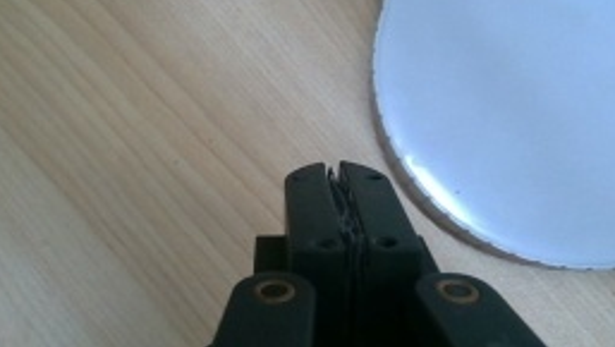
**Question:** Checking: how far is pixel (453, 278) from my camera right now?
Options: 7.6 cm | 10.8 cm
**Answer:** 7.6 cm

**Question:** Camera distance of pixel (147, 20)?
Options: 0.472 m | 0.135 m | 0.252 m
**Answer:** 0.252 m

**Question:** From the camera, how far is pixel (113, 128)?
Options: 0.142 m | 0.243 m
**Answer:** 0.243 m

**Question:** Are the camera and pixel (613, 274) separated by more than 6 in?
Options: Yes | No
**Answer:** Yes

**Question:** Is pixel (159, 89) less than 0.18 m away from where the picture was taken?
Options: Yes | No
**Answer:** No

